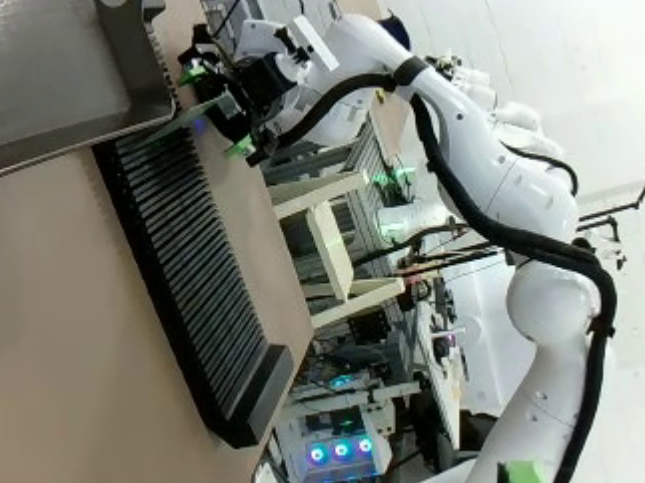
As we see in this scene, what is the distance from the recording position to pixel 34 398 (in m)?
0.48

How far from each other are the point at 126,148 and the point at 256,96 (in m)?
0.25

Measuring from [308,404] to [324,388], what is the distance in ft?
0.31

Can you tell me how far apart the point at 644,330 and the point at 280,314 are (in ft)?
13.98

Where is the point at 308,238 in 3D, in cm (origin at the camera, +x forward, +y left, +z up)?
(240.1, 4.5, 1.1)

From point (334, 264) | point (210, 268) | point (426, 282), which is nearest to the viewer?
point (210, 268)

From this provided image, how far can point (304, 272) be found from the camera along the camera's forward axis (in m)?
2.46

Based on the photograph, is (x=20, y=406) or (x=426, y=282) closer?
(x=20, y=406)

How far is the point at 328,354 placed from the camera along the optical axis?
3047 millimetres

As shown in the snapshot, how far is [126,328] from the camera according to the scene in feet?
2.05

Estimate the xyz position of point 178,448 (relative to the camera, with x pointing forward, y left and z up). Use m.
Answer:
(0.650, 0.134, -0.193)

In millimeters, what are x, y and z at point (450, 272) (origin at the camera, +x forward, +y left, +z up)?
(2876, -514, -121)

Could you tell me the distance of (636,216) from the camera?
434.0 centimetres

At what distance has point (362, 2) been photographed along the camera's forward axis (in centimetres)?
265.6

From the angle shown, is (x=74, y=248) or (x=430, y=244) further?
(x=430, y=244)

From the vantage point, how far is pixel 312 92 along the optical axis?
2.871 ft

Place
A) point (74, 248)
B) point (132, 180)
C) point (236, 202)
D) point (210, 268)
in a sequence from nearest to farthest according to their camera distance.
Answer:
point (74, 248) → point (132, 180) → point (210, 268) → point (236, 202)

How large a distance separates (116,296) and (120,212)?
86 mm

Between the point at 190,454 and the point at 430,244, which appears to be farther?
the point at 430,244

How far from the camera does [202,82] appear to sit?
2.800ft

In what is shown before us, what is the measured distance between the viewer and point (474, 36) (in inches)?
163.23

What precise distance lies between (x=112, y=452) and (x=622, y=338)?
4676 millimetres

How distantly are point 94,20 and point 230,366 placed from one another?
38.4cm
